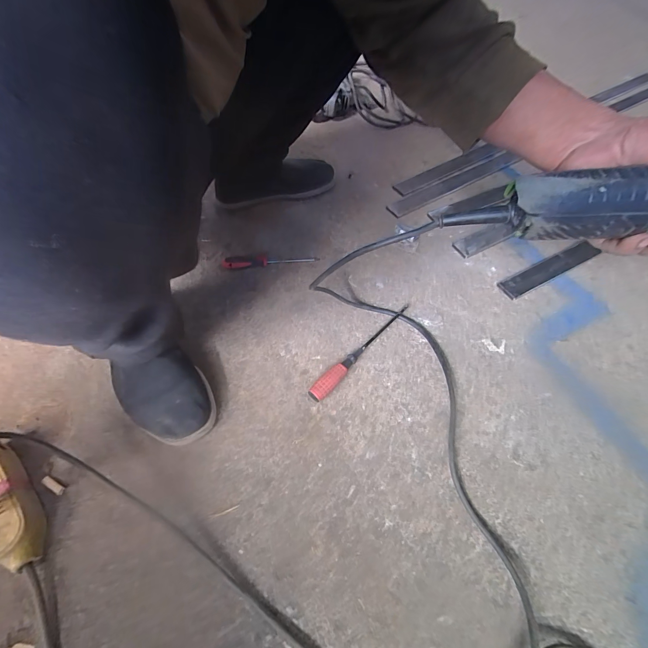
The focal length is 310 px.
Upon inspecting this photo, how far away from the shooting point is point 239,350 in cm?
49.9

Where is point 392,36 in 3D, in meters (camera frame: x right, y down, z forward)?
(0.069, -0.290, 0.314)

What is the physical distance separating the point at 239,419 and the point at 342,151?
702 millimetres

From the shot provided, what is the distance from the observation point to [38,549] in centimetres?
35.6

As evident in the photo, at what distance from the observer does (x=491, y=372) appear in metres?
0.481

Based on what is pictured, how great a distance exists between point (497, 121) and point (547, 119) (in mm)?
43

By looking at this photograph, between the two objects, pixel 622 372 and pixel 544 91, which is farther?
pixel 622 372

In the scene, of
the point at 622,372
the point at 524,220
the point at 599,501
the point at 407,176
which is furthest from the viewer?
the point at 407,176

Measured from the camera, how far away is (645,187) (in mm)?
240

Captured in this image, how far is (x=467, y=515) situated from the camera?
0.381m

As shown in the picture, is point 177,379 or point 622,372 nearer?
point 177,379

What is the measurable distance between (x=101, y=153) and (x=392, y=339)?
45.4 centimetres

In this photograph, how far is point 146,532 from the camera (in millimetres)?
373

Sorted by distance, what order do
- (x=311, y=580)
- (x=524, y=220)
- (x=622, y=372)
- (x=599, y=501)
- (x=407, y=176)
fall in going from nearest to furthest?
(x=524, y=220) → (x=311, y=580) → (x=599, y=501) → (x=622, y=372) → (x=407, y=176)

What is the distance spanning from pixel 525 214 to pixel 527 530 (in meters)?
0.370

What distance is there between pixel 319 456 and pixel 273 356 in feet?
0.540

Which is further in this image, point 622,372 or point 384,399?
point 622,372

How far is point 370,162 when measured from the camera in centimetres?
79.5

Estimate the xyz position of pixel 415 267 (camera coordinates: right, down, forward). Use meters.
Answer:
(0.174, -0.107, 0.594)

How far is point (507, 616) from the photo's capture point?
1.100ft

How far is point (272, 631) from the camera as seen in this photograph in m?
0.327

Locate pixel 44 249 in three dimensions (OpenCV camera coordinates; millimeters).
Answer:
(-94, -25, 105)

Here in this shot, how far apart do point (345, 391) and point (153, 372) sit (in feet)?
0.867
